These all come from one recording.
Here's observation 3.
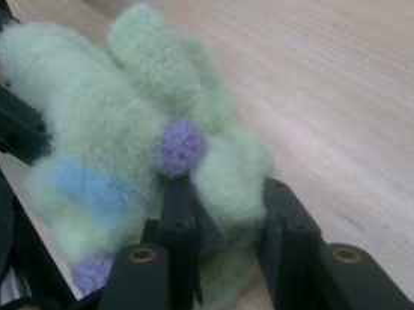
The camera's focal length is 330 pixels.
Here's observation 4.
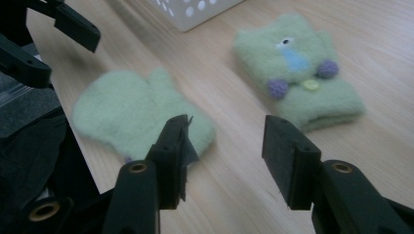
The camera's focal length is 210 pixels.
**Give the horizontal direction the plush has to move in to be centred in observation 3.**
right

